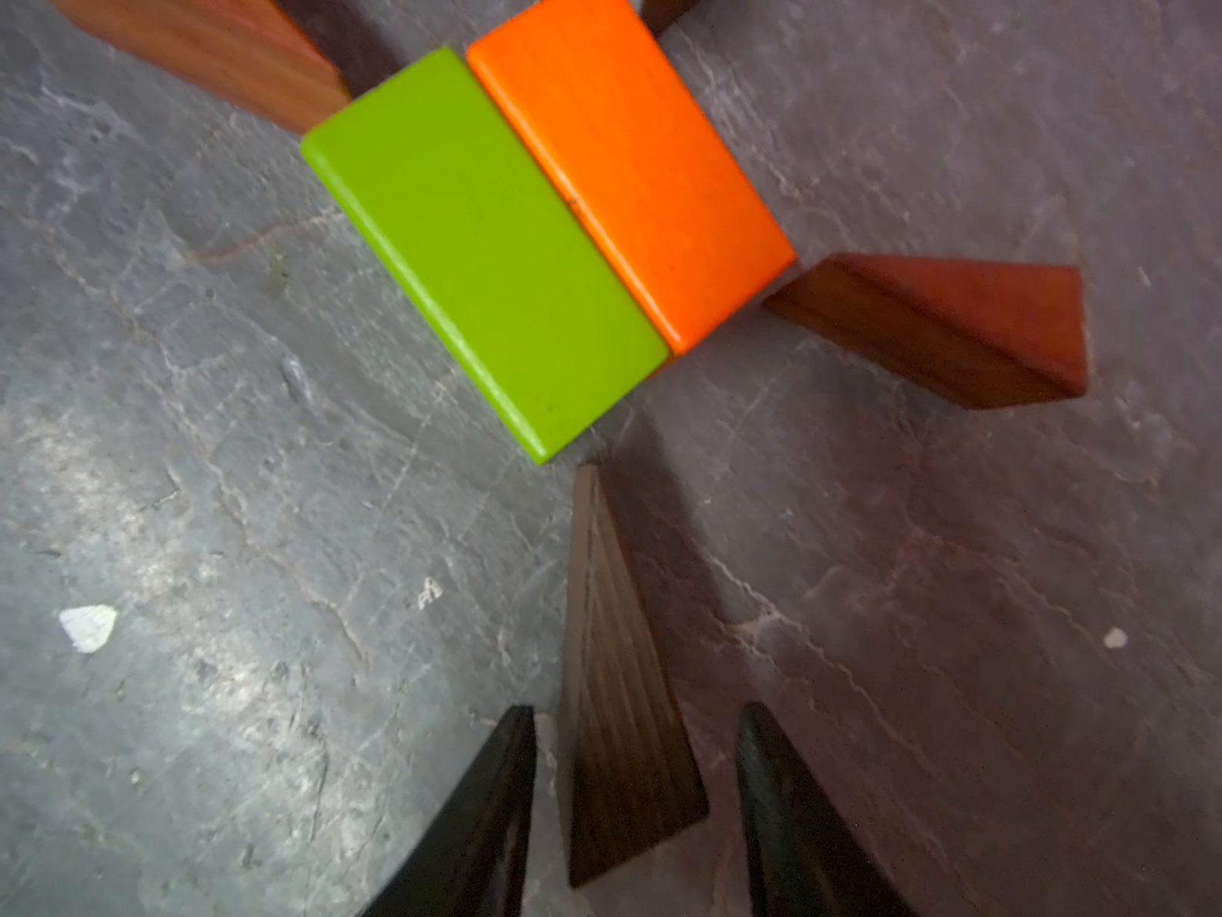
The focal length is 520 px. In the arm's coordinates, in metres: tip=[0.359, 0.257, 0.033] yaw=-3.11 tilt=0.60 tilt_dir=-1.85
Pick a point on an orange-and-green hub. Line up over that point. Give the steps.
Orange-and-green hub: at (483, 254)
Going straight down, the gripper lands at: (632, 742)
Gap right in the picture: about -0.029 m
Gap up in the picture: about 0.079 m
Picture right, in the arm's axes = (cos(yaw), sin(yaw)) = (cos(-3.11), sin(-3.11)) = (-1.000, -0.032)
Picture up, in the arm's axes = (-sin(yaw), cos(yaw)) = (0.032, -1.000)
Move = gap right * picture right + gap up * picture up = -0.029 * (-1.000, -0.032) + 0.079 * (0.032, -1.000) = (0.032, -0.078) m
Goal = tip + move = (0.359, 0.257) + (0.032, -0.078) = (0.391, 0.179) m
Distance to move = sqrt(0.032^2 + (-0.078)^2) = 0.084 m
Lined up to begin with (within 0.02 m)? 0.084 >= 0.02, so no
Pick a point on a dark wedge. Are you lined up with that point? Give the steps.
Dark wedge: at (612, 620)
Going straight down, the gripper lands at: (632, 742)
Gap right in the picture: about -0.006 m
Gap up in the picture: about 0.023 m
Picture right, in the arm's axes = (cos(yaw), sin(yaw)) = (cos(-3.11), sin(-3.11)) = (-1.000, -0.032)
Picture up, in the arm's axes = (-sin(yaw), cos(yaw)) = (0.032, -1.000)
Move = gap right * picture right + gap up * picture up = -0.006 * (-1.000, -0.032) + 0.023 * (0.032, -1.000) = (0.007, -0.023) m
Goal = tip + move = (0.359, 0.257) + (0.007, -0.023) = (0.366, 0.234) m
Distance to move = sqrt(0.007^2 + (-0.023)^2) = 0.024 m
Lined up (within 0.02 m)? 0.024 >= 0.02, so no
